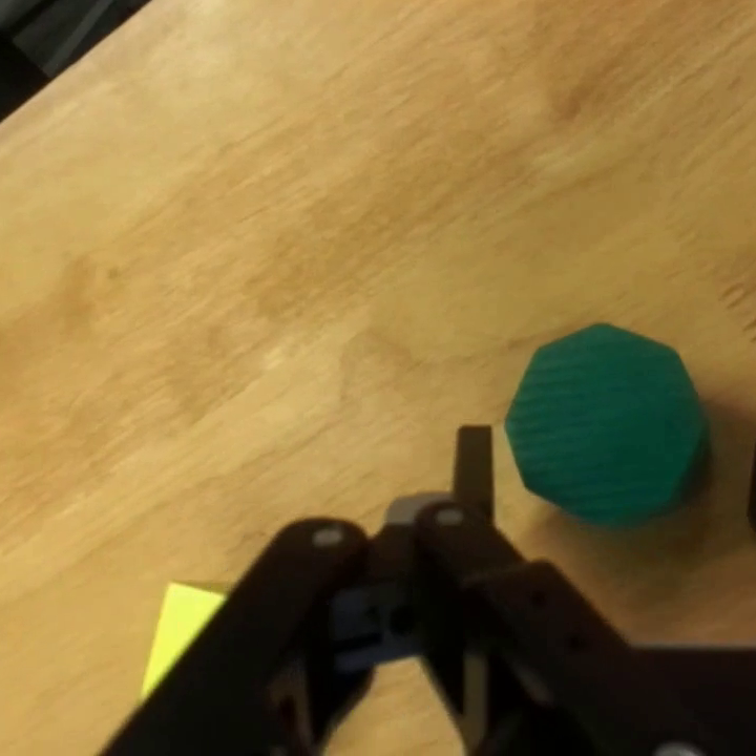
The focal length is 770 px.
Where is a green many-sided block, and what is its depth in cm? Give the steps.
Location: (608, 424)
Edges: (573, 515), (649, 338)
Span in pixels = √((649 − 573)² + (515 − 338)²) = 193 px
Real span ≈ 3.7 cm
Distance from the camera = focal length × real span ÷ span in pixels = 770 × 3.7 ÷ 193 = 14.8 cm
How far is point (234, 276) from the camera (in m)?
0.230
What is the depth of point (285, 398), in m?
0.216
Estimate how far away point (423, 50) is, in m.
0.227
